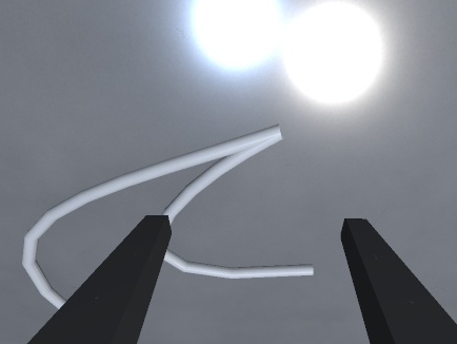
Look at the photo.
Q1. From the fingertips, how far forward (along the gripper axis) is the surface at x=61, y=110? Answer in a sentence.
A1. Projected onto the approach axis, the distance from the fingertips to the surface at x=61, y=110 comes to 1.6 centimetres.

